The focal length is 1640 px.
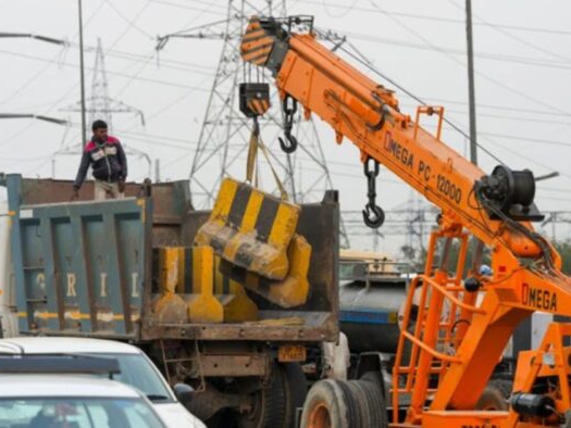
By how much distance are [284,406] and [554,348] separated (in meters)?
5.68

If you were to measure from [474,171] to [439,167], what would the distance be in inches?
13.4

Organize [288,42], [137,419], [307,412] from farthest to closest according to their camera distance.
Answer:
[288,42], [307,412], [137,419]

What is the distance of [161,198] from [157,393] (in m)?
6.53

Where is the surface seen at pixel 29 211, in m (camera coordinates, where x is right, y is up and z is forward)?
(-3.00, 0.03, 19.18)

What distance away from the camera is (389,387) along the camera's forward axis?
18.2 meters

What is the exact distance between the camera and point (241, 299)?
18.1 metres

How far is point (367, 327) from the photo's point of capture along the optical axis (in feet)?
68.5

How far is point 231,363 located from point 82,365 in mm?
7903

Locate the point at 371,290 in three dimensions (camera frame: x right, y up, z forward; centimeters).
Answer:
(111, -99, 2123)

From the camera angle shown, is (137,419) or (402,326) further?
(402,326)

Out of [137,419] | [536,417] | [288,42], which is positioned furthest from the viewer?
[288,42]

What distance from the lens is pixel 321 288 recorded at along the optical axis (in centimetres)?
1781

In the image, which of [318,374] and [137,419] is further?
[318,374]

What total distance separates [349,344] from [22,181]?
4.82 m

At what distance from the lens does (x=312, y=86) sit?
17.3 metres

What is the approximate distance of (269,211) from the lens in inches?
696

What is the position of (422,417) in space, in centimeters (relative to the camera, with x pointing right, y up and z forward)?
(121, -180, 1451)

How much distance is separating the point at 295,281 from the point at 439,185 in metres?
3.23

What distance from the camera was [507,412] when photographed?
14.4m

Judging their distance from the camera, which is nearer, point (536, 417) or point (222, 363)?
point (536, 417)

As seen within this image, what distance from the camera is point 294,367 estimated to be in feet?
59.2

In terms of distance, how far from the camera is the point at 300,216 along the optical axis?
18.1m
